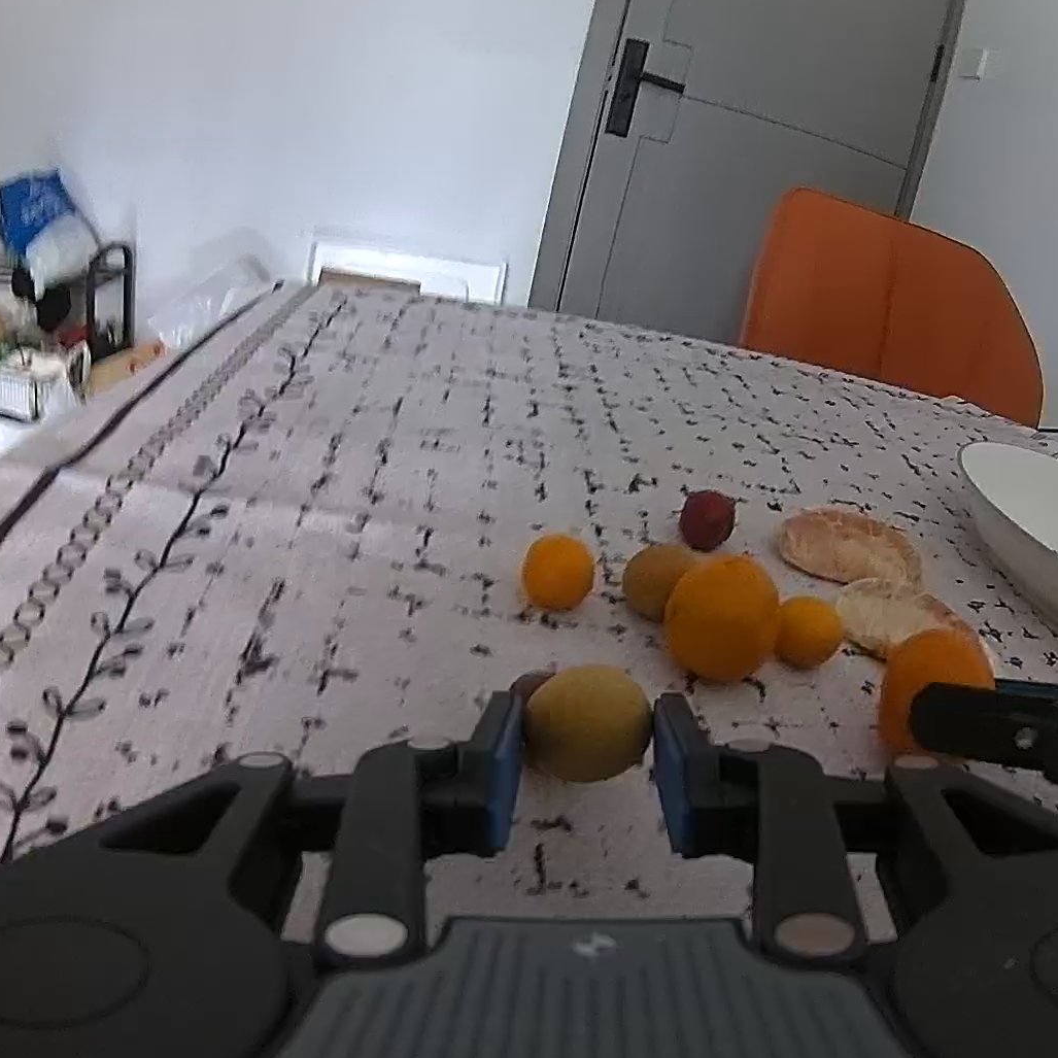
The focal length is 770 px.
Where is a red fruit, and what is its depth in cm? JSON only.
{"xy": [711, 513], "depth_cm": 30.7}
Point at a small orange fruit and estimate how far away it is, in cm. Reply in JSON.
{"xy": [722, 606], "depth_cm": 22.8}
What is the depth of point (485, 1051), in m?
0.046
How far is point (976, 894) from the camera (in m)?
0.060
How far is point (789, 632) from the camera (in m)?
0.253
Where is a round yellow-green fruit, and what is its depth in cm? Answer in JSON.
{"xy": [590, 713], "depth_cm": 14.6}
